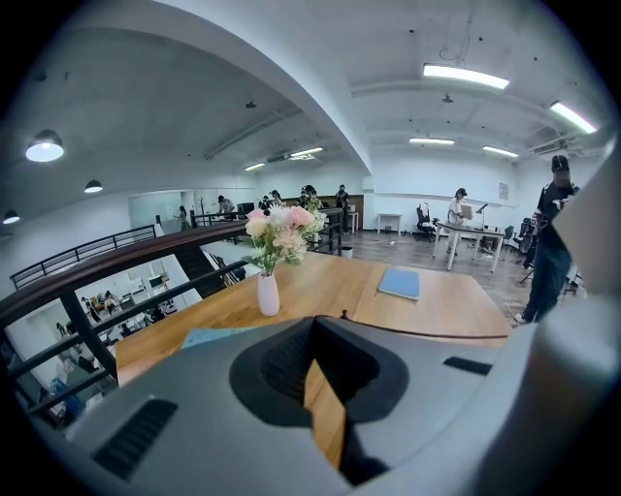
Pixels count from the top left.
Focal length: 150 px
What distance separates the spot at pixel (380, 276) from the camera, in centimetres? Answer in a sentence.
Looking through the camera, the spot at pixel (380, 276) is about 59.4 cm away.

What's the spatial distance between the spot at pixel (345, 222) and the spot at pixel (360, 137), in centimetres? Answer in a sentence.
Between the spot at pixel (345, 222) and the spot at pixel (360, 137), the distance is 264.6 cm.

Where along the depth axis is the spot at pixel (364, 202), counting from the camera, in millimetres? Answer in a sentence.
Measured from the camera, the spot at pixel (364, 202) is 4869 mm away.

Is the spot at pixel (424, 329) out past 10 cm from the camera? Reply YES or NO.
YES.

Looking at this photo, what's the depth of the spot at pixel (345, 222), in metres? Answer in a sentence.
In camera coordinates, the spot at pixel (345, 222) has a depth of 4.807 m.

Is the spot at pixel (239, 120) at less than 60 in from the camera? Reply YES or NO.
NO.

